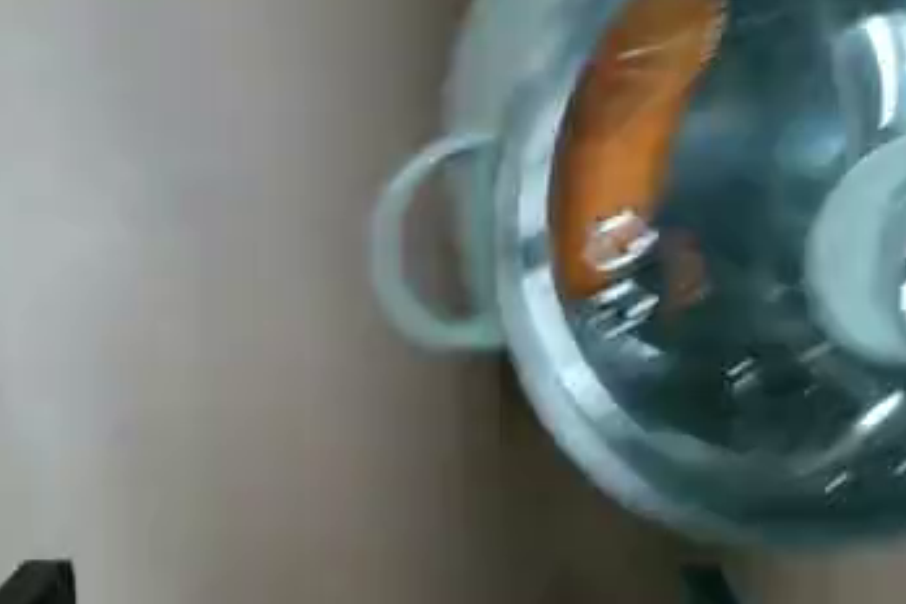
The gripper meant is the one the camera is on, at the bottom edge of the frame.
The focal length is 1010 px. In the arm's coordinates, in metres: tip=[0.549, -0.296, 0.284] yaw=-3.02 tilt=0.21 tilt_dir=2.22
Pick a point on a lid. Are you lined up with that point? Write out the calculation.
Lid: at (878, 170)
Going straight down, the gripper lands at: (352, 166)
Error right in the picture ≈ 0.143 m
Error up in the picture ≈ 0.031 m
Picture right, in the arm's axes = (cos(yaw), sin(yaw)) = (cos(-3.02), sin(-3.02)) = (-0.993, -0.121)
Picture up, in the arm's axes = (-sin(yaw), cos(yaw)) = (0.121, -0.993)
Move = error right * picture right + error up * picture up = 0.143 * (-0.993, -0.121) + 0.031 * (0.121, -0.993) = (-0.138, -0.048) m
New position = tip + move = (0.549, -0.296) + (-0.138, -0.048) = (0.411, -0.344) m
Length of the move = sqrt((-0.138)^2 + (-0.048)^2) = 0.146 m
Lined up (within 0.02 m)? 0.146 >= 0.02, so no
